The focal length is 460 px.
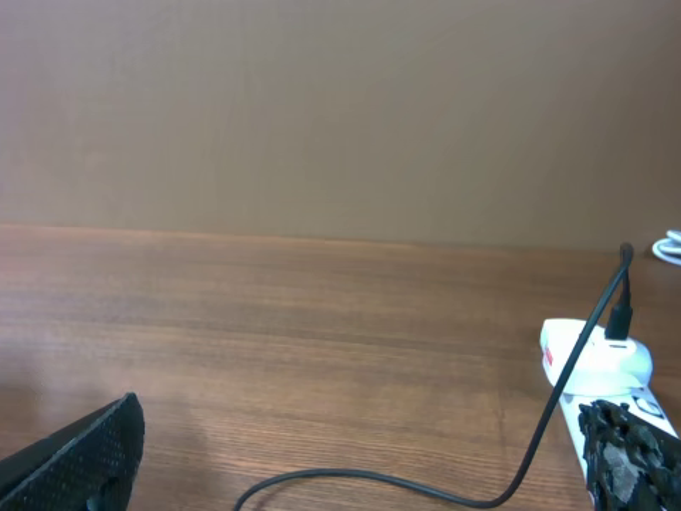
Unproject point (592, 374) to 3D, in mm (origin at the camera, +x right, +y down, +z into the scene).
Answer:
(178, 84, 314)

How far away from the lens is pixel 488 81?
1.756ft

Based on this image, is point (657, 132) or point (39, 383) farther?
point (657, 132)

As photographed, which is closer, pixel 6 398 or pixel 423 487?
pixel 423 487

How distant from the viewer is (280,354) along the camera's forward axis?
41.9cm

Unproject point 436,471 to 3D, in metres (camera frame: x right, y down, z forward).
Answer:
(0.064, 0.143, 0.301)

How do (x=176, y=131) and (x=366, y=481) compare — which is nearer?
(x=366, y=481)

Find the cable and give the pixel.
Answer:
(348, 473)

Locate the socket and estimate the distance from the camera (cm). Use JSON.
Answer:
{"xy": [598, 361], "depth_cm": 31.5}

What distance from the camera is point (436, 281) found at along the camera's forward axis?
1.759 feet

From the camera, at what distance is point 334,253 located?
609 mm

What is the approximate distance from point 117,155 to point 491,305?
532mm

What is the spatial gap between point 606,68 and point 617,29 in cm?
4.2

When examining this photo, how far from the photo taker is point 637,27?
489mm

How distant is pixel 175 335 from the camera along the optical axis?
44.8 centimetres

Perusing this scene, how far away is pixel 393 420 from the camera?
34.2cm

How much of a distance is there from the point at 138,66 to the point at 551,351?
0.577 metres

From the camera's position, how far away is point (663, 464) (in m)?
0.069

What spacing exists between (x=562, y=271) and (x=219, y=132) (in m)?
0.474
